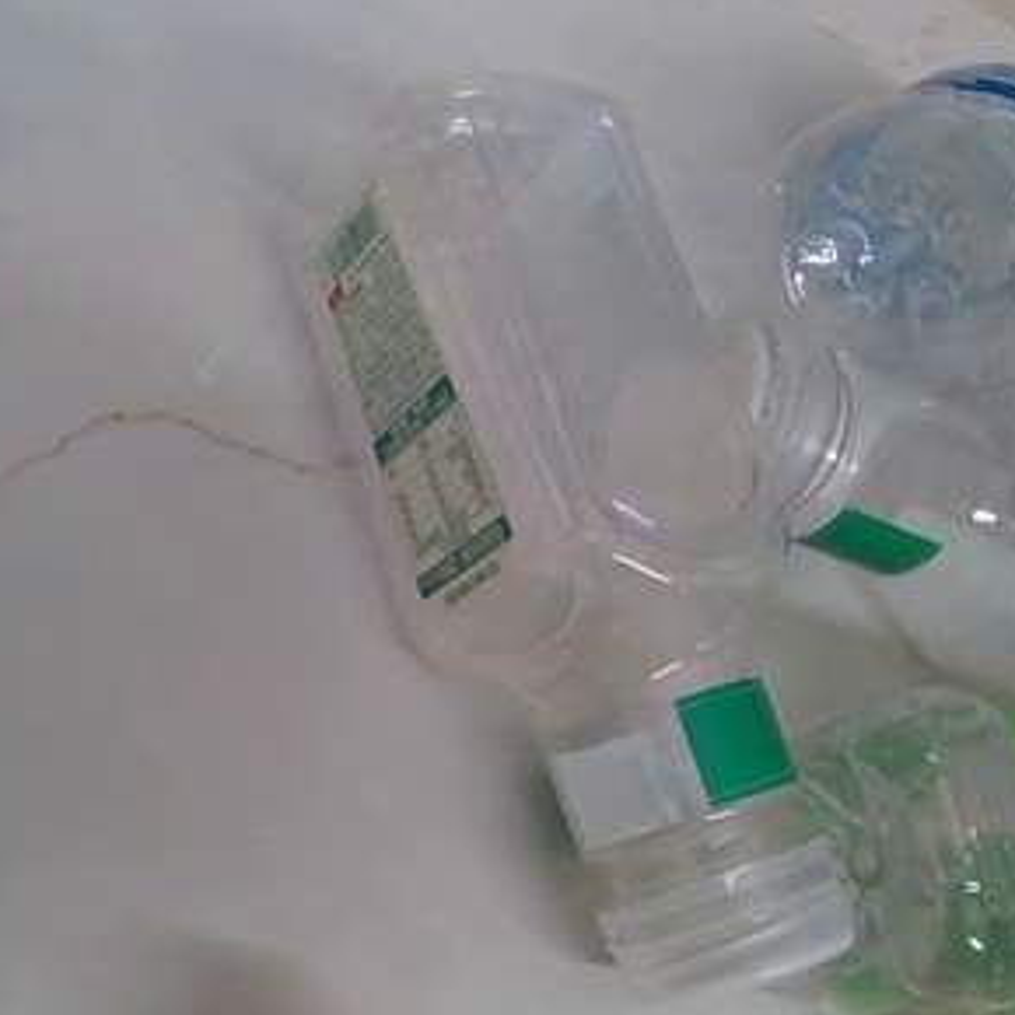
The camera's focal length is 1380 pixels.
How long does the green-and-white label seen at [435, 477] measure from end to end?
2.8 inches
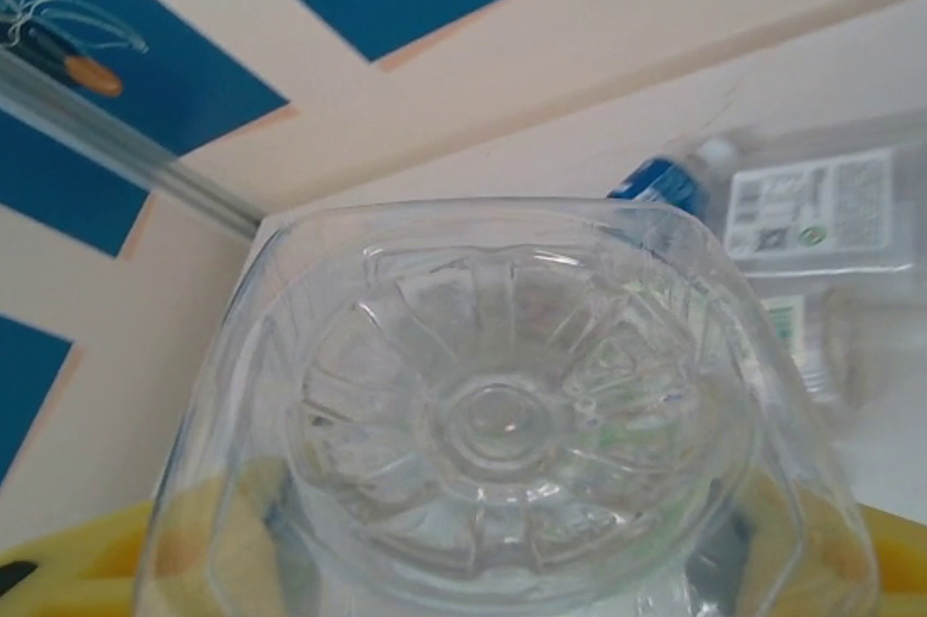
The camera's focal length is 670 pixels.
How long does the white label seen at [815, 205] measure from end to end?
3.3 inches
